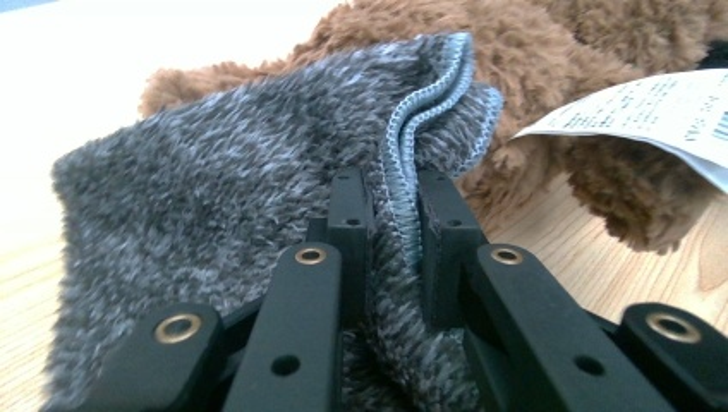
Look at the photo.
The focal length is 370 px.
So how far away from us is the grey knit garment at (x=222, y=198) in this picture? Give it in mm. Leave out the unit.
112
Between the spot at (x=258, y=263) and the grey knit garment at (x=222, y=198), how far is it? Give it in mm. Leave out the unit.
23
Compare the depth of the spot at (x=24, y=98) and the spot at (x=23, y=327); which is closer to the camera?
spot at (x=23, y=327)
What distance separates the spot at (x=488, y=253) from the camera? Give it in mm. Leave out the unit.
76
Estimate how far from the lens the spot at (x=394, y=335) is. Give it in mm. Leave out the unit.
87
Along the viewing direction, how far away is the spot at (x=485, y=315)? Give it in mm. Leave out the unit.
71
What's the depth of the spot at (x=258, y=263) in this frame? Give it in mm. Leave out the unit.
109
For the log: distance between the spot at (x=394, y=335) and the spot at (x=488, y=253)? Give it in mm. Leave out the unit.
30
